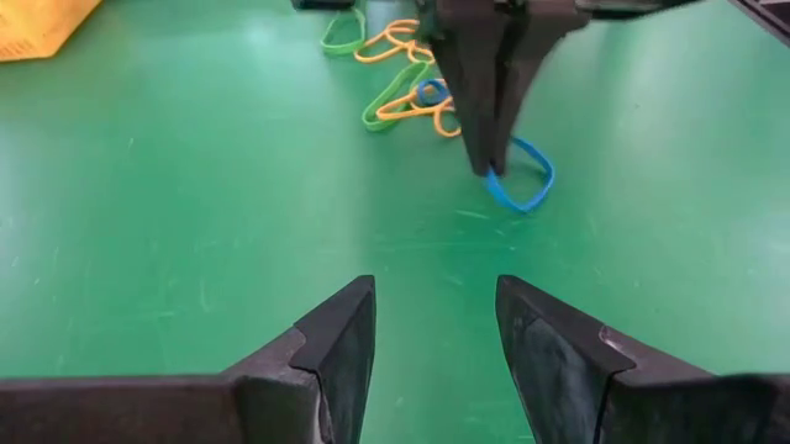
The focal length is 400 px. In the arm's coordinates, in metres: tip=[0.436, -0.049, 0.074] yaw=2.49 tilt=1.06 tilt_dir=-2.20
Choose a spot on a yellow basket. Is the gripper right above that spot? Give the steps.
Yellow basket: pixel (40, 22)
Going straight down, the gripper lands at: (432, 388)
Error right in the picture: about -0.323 m
Error up in the picture: about 0.300 m
Picture right, in the arm's axes = (cos(yaw), sin(yaw)) = (cos(2.49), sin(2.49)) = (-0.795, 0.606)
Picture up, in the arm's axes = (-sin(yaw), cos(yaw)) = (-0.606, -0.795)
Move = error right * picture right + error up * picture up = -0.323 * (-0.795, 0.606) + 0.300 * (-0.606, -0.795) = (0.075, -0.434) m
Goal = tip + move = (0.436, -0.049) + (0.075, -0.434) = (0.511, -0.483) m
Distance to move = sqrt(0.075^2 + (-0.434)^2) = 0.440 m
Lined up (within 0.02 m)? 0.440 >= 0.02, so no
